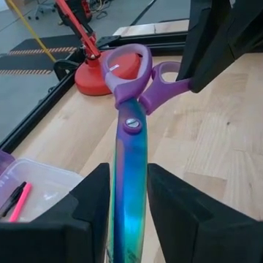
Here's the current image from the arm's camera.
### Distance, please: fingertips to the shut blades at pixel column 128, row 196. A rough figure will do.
It measures 2cm.

